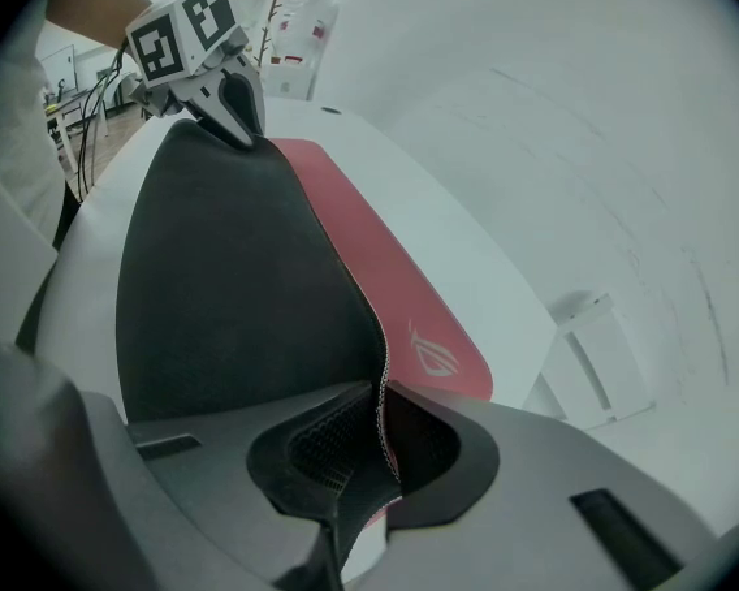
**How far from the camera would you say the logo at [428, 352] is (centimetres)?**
15.1 centimetres

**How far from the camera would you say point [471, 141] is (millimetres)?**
399 millimetres

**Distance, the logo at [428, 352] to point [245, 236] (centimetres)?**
17.2 centimetres

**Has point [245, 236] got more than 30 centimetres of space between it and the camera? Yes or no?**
no

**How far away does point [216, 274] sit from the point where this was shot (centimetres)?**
12.3 centimetres

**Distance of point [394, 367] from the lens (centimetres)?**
13.6 centimetres

